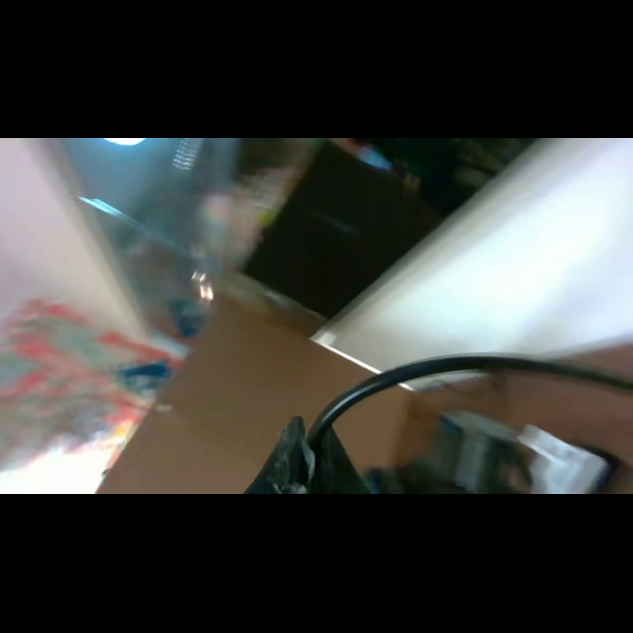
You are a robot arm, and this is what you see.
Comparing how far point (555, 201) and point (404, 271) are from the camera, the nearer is point (555, 201).
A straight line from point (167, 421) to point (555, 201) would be 98.8 cm long.
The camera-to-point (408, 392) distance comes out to 117.3 cm.
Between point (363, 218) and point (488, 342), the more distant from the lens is point (363, 218).
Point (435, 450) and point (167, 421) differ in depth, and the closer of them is point (435, 450).
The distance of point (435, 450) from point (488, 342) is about 57.9 cm.
